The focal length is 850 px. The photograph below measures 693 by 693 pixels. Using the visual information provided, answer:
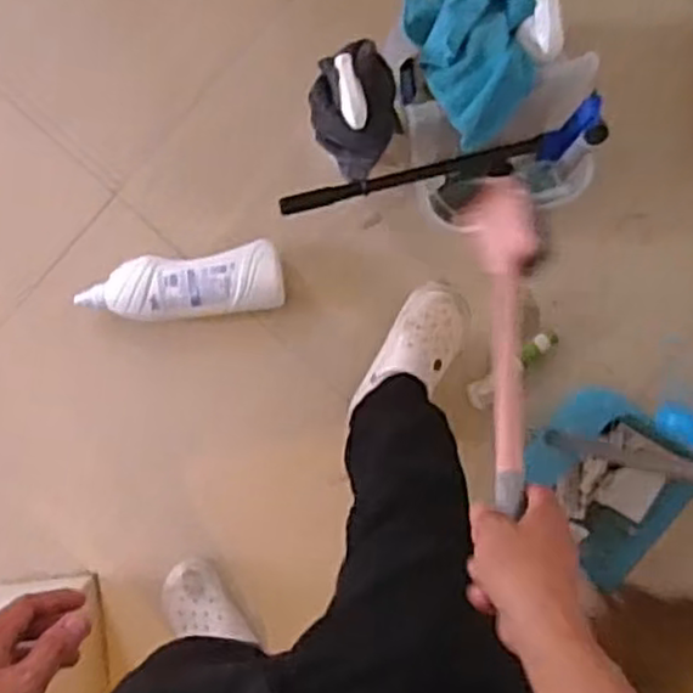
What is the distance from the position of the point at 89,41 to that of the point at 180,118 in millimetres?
212

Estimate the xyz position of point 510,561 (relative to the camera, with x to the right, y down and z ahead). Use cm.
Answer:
(10.0, 13.2, 51.9)

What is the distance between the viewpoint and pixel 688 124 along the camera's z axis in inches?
51.31

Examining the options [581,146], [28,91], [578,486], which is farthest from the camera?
[28,91]

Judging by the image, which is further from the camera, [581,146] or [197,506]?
[197,506]

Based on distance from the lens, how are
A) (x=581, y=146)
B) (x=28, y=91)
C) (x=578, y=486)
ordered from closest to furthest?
(x=581, y=146) → (x=578, y=486) → (x=28, y=91)

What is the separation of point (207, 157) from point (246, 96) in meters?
0.129

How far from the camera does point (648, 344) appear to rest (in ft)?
4.516

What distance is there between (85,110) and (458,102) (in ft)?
2.186

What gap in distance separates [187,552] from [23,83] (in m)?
0.832

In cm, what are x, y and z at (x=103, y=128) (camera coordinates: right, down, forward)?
(-40.2, -36.1, 140.0)

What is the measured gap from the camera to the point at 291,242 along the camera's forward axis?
4.218 feet

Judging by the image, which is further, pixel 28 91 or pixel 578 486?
pixel 28 91

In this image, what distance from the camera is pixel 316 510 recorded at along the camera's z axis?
50.39 inches

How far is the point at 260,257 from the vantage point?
1238 millimetres

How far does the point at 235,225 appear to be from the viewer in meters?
1.335

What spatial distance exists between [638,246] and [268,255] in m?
0.589

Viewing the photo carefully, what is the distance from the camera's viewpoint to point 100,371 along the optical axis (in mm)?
1297

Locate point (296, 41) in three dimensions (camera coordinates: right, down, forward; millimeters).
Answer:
(-83, -493, 1393)

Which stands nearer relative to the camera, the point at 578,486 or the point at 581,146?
the point at 581,146

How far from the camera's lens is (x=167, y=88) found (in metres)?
1.417

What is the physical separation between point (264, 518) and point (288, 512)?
0.040 metres

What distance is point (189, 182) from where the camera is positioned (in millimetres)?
1344
